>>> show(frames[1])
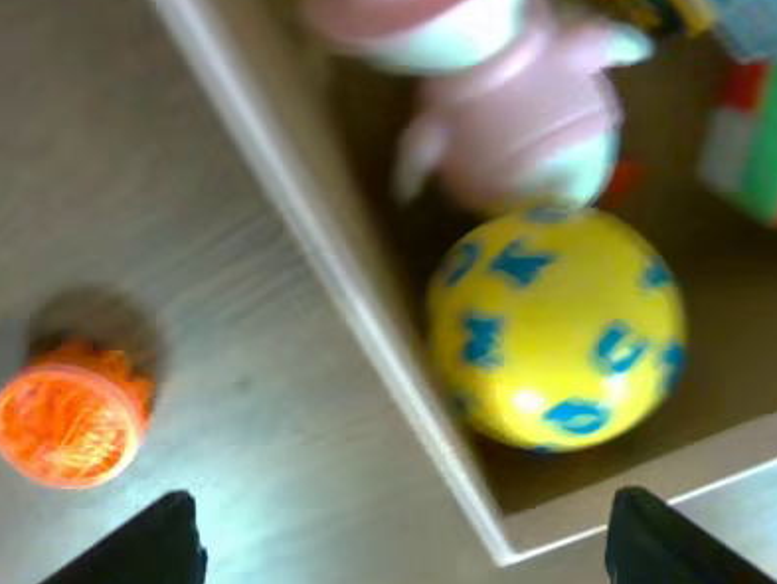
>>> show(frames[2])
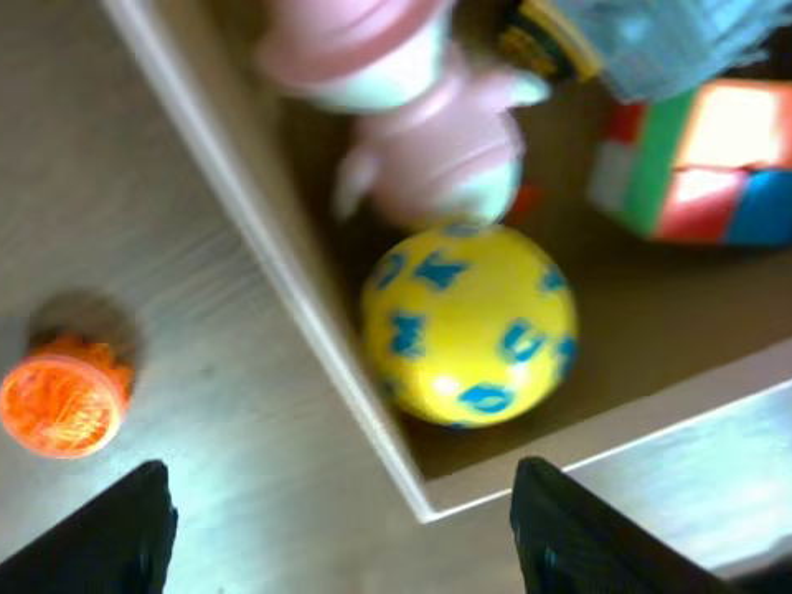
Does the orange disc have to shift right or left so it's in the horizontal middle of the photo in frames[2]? right
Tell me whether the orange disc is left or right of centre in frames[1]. left
